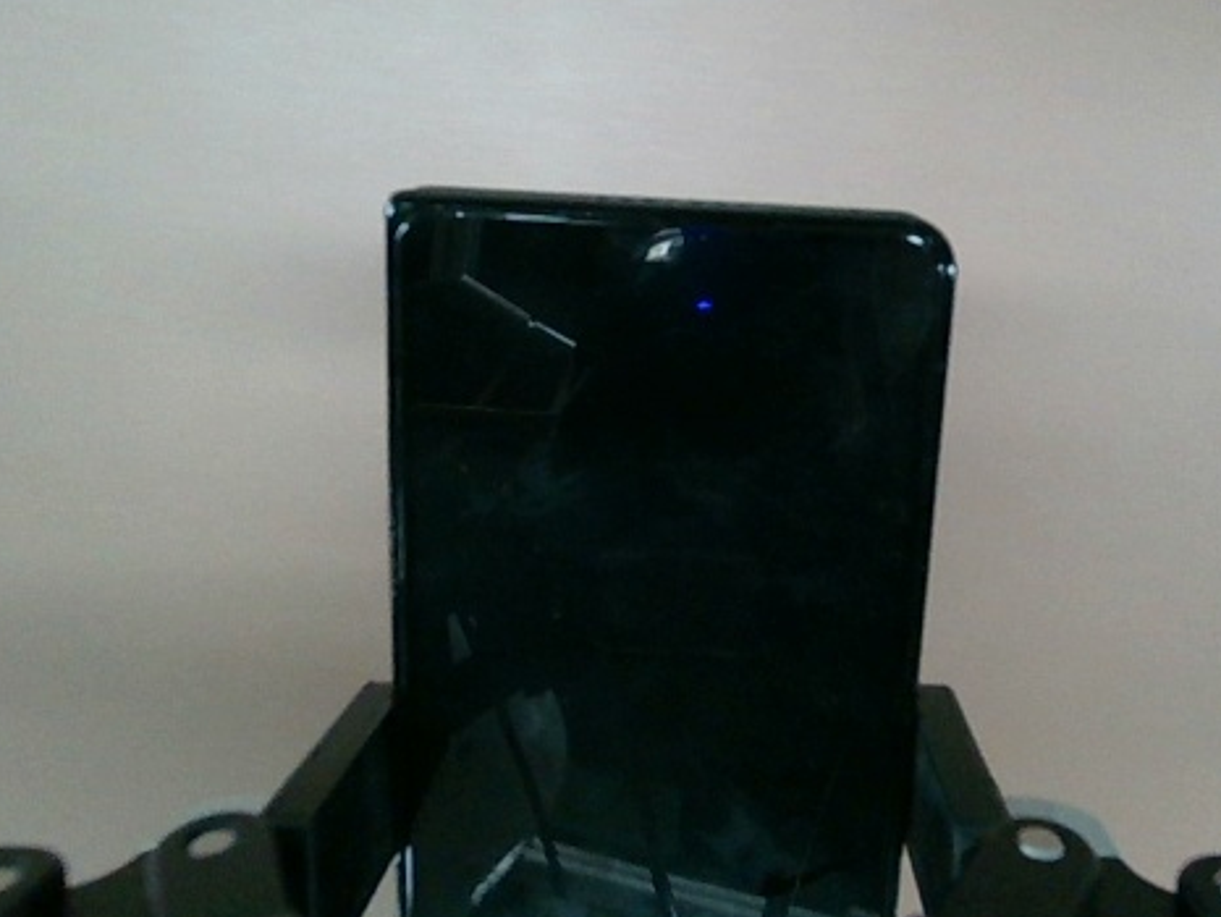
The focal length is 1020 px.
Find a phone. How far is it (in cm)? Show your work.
Location: (669, 407)
Endpoints: (394, 572), (926, 572)
Size in the image = 926 − 394 = 532 px
True size ≈ 6.9 cm
Depth = focal length × true size / size in the image = 1020 × 6.9 / 532 = 13.2 cm
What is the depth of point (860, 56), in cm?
33.3
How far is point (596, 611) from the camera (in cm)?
13.2
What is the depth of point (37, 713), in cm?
34.1
